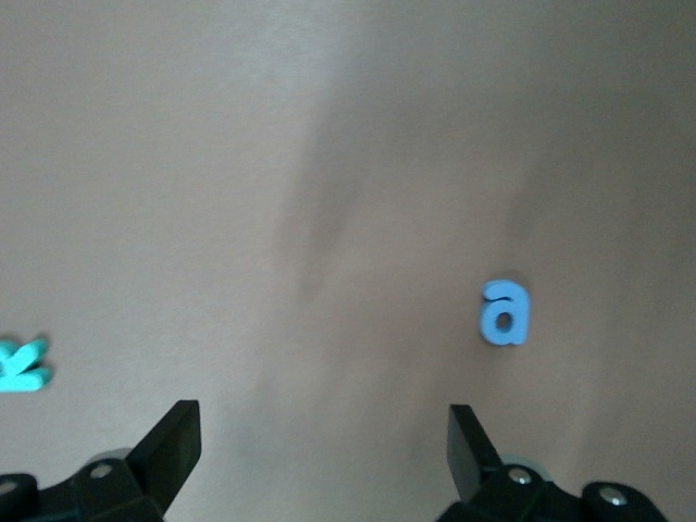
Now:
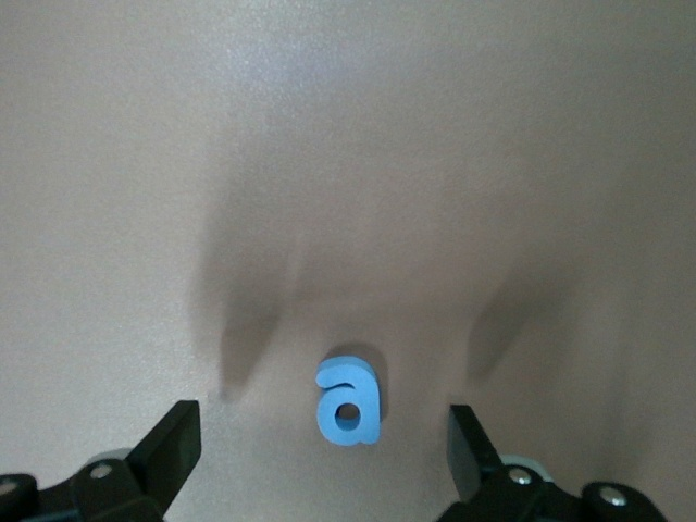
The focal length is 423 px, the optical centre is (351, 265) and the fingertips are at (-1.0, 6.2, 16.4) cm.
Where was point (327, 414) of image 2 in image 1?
[490, 320]
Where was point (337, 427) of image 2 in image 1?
[496, 332]
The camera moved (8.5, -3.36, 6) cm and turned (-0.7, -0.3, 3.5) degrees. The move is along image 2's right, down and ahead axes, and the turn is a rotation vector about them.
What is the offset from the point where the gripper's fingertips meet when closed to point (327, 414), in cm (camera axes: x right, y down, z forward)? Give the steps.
In image 1: (490, 320)
Lens distortion: small
Corrected for the turn = (490, 320) rotated by (0.7, 0.3, -3.5) degrees = (495, 306)
Disparity in x = 495 - 327 = 168 px
Pixels from centre = 495 - 351 = 144 px
Depth = (focal length * move right - pixels from centre * move ahead) / disparity = (423 * 8.5 - 144 * 6) / 168 = (3595.5 - 864) / 168 = 2731.5 / 168 = 16.3 cm
Right of the camera = (x - centre x) * depth / focal length = (327 - 351) * 16.3 / 423 = -0.9 cm
Down from the camera = (y - centre y) * depth / focal length = (414 - 265) * 16.3 / 423 = 5.7 cm
From the fingertips = (right, down, depth) - fingertips = (-0.9, 5.7, 16.3) - (-1.0, 6.2, 16.4) = (0.1, -0.5, -0.1) cm
Between the fingers? yes
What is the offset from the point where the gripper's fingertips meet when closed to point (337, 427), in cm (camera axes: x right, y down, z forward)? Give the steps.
In image 1: (496, 332)
Lens distortion: small
Corrected for the turn = (496, 332) rotated by (0.7, 0.3, -3.5) degrees = (502, 318)
Disparity in x = 502 - 337 = 165 px
Pixels from centre = 502 - 351 = 151 px
Depth = (focal length * move right - pixels from centre * move ahead) / disparity = (423 * 8.5 - 151 * 6) / 165 = (3595.5 - 906) / 165 = 2689.5 / 165 = 16.3 cm
Right of the camera = (x - centre x) * depth / focal length = (337 - 351) * 16.3 / 423 = -0.5 cm
Down from the camera = (y - centre y) * depth / focal length = (427 - 265) * 16.3 / 423 = 6.2 cm
From the fingertips = (right, down, depth) - fingertips = (-0.5, 6.2, 16.3) - (-1.0, 6.2, 16.4) = (0.5, 0.0, -0.1) cm
Between the fingers? yes
